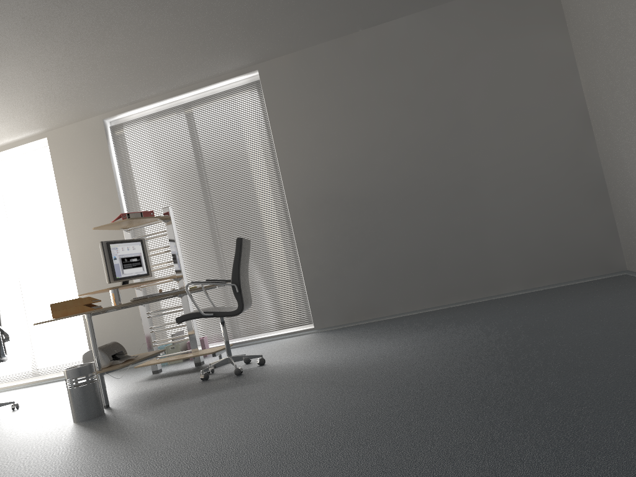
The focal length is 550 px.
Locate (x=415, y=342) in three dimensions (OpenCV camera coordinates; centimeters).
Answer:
(71, 75, 399)

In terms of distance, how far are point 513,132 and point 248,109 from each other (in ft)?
9.28

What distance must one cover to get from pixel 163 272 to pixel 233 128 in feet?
6.08

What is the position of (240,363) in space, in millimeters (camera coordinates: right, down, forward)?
(-687, 1103, 4856)

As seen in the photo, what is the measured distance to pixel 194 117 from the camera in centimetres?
631

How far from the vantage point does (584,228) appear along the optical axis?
5240 mm

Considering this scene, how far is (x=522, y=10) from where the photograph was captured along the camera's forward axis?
5361 millimetres

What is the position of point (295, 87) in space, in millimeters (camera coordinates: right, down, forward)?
(-237, -1628, 5928)

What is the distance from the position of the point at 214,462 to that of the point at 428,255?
375cm

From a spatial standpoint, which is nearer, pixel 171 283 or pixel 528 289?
pixel 528 289

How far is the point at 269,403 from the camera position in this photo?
310cm

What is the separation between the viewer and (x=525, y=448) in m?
1.73

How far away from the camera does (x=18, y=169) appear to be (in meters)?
7.04

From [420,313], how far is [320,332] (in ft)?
3.46

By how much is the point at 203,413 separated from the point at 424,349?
1.47m

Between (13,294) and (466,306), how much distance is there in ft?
18.5

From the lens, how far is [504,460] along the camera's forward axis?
5.50ft

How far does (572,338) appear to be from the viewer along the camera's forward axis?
3061mm

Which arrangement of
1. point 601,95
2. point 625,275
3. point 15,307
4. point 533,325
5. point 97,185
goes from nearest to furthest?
point 533,325 < point 601,95 < point 625,275 < point 97,185 < point 15,307

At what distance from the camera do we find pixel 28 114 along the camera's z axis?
604cm

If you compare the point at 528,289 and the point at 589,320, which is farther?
the point at 528,289

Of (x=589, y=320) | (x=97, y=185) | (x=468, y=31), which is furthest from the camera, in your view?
(x=97, y=185)

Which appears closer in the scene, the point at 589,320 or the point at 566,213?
the point at 589,320
